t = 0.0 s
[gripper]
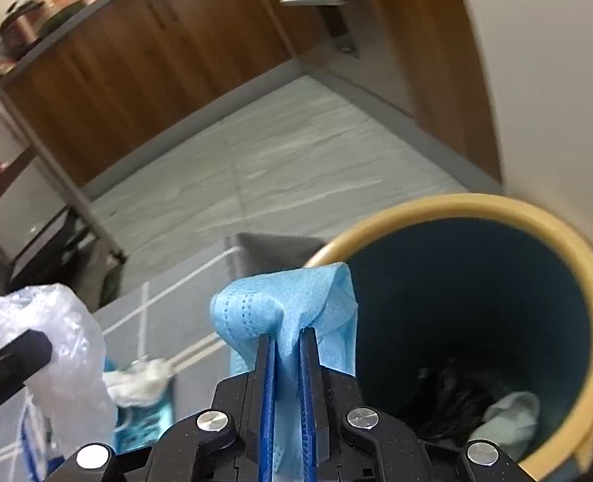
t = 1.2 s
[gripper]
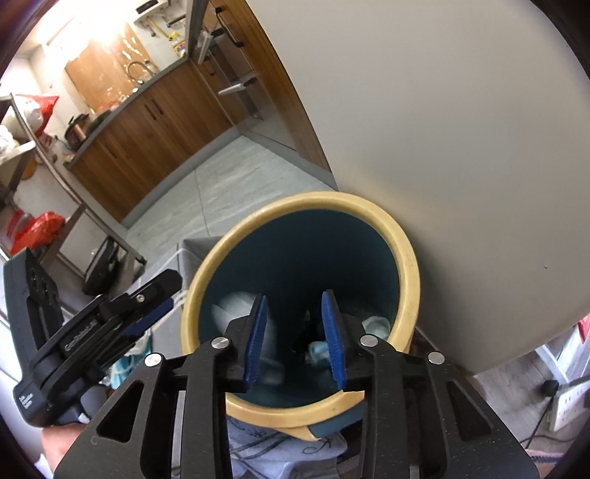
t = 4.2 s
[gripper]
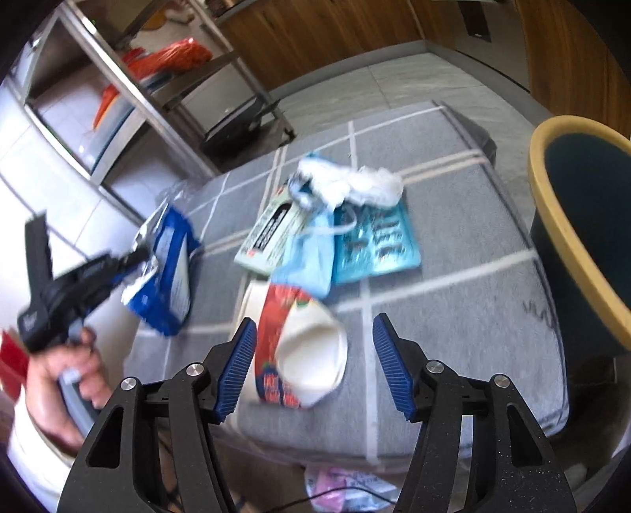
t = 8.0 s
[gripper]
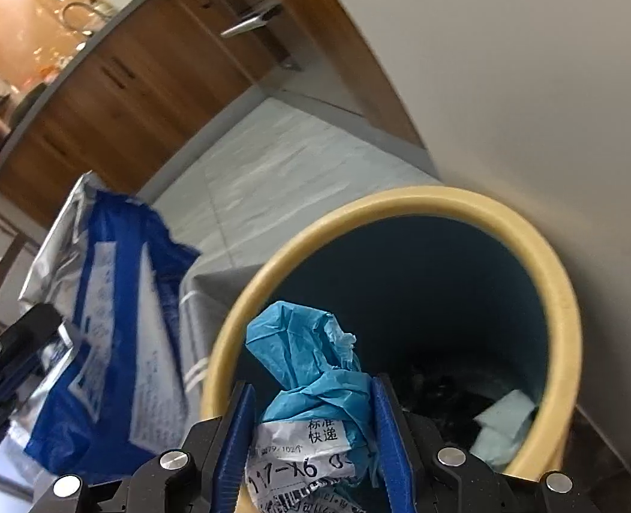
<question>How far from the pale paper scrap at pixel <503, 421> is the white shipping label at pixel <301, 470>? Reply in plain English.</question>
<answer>It comes to 29.4 cm.</answer>
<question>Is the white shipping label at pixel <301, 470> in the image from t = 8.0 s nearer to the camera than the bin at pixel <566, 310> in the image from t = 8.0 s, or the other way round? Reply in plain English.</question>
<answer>Pretty sure it's the white shipping label.</answer>
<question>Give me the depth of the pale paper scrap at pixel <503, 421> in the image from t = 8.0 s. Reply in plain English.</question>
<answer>That's 29.8 cm.</answer>
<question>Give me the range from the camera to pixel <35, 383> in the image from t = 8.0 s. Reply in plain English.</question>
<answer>It's roughly 13.2 cm from the lens.</answer>
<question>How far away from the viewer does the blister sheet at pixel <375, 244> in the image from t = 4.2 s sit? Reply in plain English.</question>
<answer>Its depth is about 18.3 cm.</answer>
